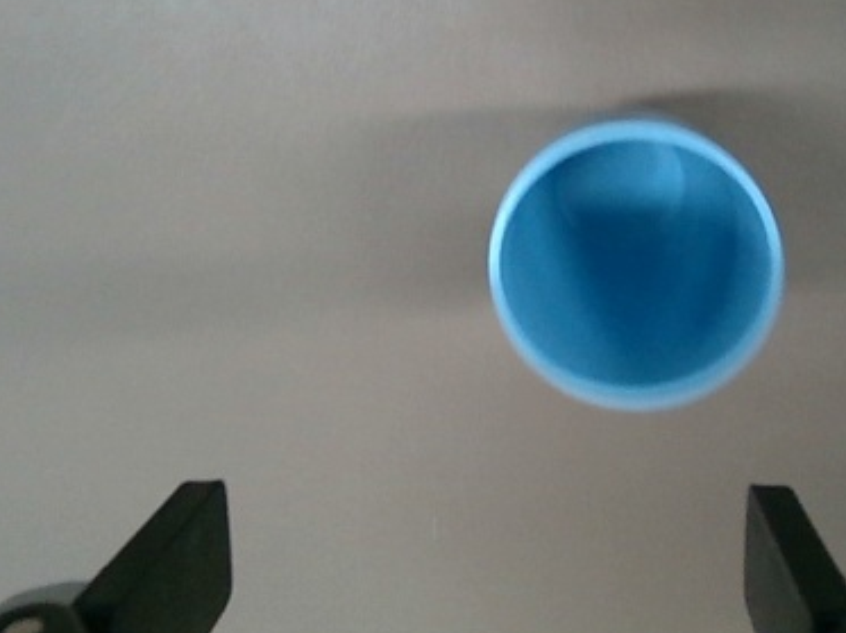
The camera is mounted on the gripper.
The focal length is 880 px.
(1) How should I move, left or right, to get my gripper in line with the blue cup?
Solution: right
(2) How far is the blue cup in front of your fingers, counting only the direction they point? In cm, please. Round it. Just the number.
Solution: 17
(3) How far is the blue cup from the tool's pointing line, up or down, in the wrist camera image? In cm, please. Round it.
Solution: up 3
